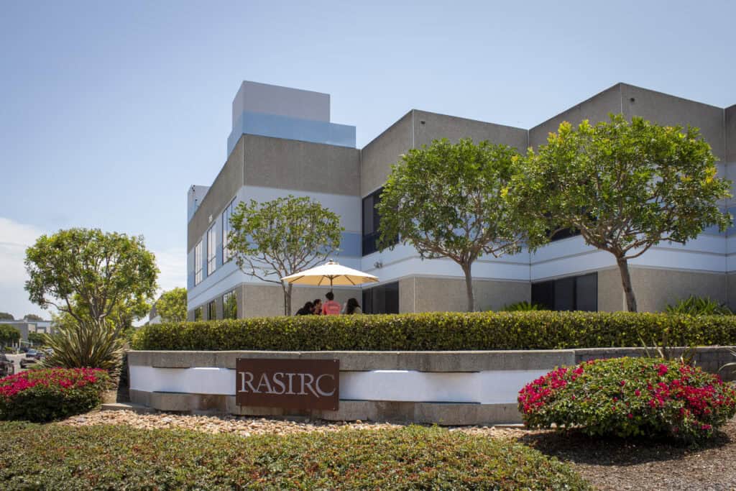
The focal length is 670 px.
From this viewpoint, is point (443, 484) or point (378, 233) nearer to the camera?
point (443, 484)

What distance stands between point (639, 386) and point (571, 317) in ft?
9.31

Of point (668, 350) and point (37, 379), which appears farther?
point (37, 379)

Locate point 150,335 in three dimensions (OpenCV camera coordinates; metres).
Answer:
(-4.33, 1.79, 13.28)

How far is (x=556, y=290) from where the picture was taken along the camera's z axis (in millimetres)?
21609

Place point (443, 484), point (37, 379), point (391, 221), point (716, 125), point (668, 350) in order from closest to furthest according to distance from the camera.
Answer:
point (443, 484) < point (668, 350) < point (37, 379) < point (391, 221) < point (716, 125)

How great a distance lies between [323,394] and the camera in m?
10.6

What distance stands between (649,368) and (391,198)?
9.51 meters

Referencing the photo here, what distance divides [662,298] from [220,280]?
16.8m

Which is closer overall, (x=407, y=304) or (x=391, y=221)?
(x=391, y=221)

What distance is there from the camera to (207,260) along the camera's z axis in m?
31.8

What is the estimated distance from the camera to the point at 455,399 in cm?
1010

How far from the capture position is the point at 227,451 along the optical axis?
669 cm

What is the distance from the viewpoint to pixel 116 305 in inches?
1661

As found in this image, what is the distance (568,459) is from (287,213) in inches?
529

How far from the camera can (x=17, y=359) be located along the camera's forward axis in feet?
234

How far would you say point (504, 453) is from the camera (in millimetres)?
6406

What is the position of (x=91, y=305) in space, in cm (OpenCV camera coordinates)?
(-1512, 326, 3650)

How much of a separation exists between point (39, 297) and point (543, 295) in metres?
26.6

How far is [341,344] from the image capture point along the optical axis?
11.0 m

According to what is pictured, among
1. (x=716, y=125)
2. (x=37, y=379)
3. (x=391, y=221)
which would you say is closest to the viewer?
(x=37, y=379)

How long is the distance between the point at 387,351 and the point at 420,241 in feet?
22.3

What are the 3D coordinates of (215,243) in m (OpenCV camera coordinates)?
(-6.71, -0.10, 29.45)
